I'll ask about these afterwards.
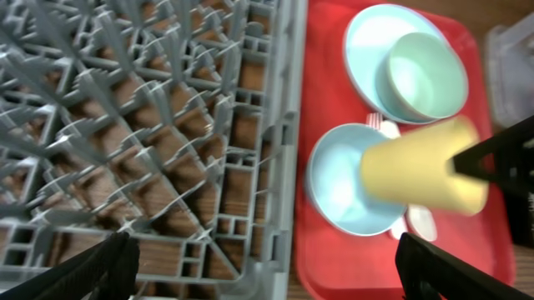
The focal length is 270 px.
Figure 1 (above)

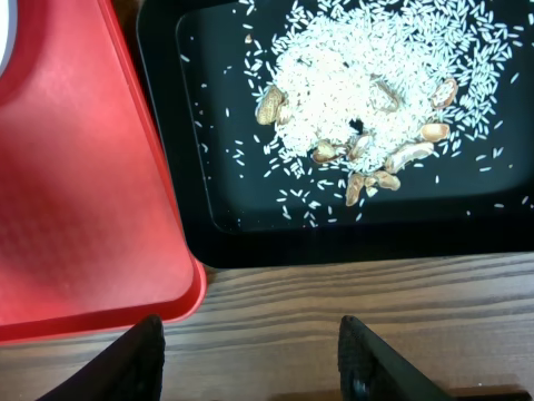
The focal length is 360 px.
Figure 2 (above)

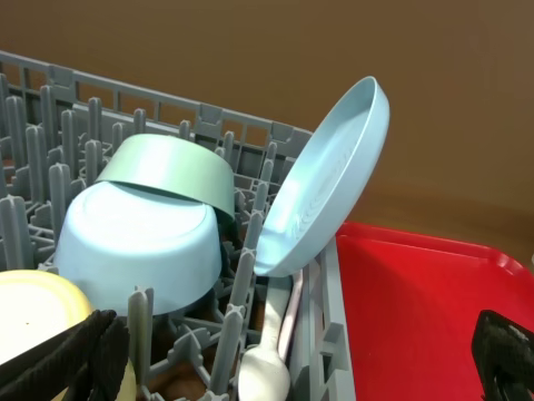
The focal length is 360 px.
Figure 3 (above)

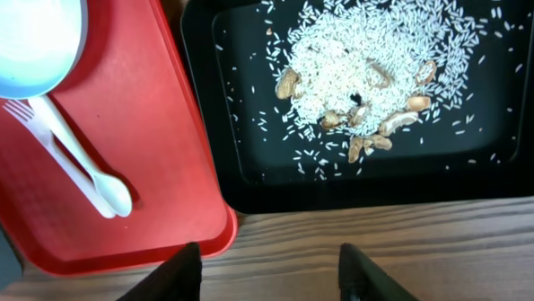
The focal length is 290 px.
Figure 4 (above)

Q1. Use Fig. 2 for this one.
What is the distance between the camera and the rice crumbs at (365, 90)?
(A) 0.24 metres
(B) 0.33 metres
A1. A

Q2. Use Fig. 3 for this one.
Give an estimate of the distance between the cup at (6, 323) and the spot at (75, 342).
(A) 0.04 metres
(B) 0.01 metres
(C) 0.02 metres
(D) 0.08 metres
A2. D

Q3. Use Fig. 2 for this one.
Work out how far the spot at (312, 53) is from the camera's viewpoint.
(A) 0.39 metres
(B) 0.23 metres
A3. B

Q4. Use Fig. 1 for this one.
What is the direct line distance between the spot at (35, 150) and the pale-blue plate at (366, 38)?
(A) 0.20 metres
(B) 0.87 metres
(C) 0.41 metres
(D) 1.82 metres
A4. C

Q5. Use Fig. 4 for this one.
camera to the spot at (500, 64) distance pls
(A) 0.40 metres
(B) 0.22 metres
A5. B

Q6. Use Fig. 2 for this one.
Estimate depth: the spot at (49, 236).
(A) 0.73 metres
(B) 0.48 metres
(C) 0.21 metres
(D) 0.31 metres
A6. D

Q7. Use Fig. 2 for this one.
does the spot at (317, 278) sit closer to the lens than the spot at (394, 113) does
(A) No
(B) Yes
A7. A

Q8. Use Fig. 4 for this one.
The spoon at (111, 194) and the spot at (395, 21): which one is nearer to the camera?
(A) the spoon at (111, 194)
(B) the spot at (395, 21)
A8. B

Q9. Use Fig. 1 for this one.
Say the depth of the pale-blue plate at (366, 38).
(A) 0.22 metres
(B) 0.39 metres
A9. B

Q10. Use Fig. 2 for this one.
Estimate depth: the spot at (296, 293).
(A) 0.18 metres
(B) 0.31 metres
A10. B

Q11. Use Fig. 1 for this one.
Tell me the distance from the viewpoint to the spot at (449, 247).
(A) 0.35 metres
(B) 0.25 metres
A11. A

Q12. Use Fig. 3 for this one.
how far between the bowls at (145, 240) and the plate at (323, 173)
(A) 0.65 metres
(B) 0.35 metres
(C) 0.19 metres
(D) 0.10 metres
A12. C

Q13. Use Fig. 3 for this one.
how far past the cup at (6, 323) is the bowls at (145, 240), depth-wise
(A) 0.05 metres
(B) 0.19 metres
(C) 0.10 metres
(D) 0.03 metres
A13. C

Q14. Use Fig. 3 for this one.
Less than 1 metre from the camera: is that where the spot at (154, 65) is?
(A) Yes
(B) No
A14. A

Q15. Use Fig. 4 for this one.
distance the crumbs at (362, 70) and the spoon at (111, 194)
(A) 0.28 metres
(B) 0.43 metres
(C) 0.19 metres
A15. A

